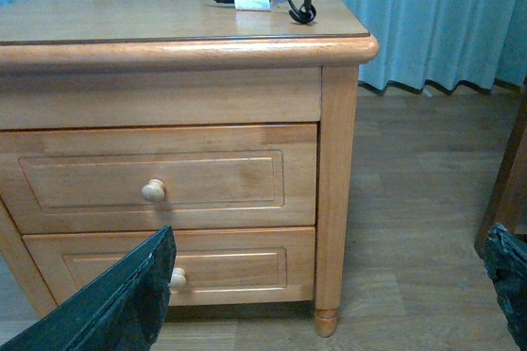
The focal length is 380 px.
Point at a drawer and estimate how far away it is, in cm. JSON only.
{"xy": [246, 175], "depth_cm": 42.8}
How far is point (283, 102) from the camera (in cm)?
38.1
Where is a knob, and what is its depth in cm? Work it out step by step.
Position in the image: (154, 192)
Edge pixels: (141, 191), (164, 191)
Size in the image = 164 − 141 = 23 px
Actual size ≈ 2.5 cm
Depth = focal length × actual size / size in the image = 380 × 2.5 / 23 = 41.3 cm
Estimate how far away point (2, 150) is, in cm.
39.9
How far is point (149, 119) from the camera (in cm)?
38.6
